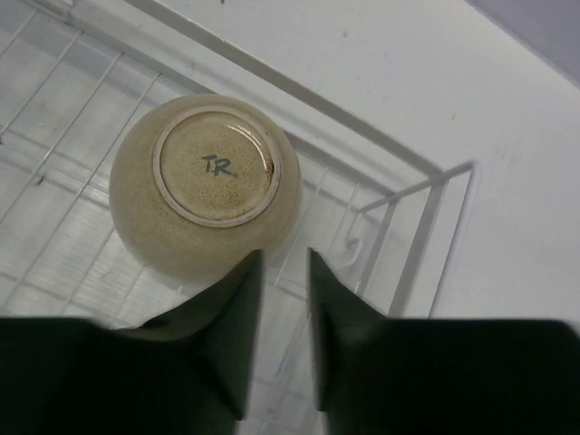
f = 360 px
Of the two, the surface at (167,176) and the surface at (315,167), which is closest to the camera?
The nearer one is the surface at (167,176).
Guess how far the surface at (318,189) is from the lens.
Maybe 298 millimetres.
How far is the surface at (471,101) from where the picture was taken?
The surface at (471,101) sits about 372 millimetres away.
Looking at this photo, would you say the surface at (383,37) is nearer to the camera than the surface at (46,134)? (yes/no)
no
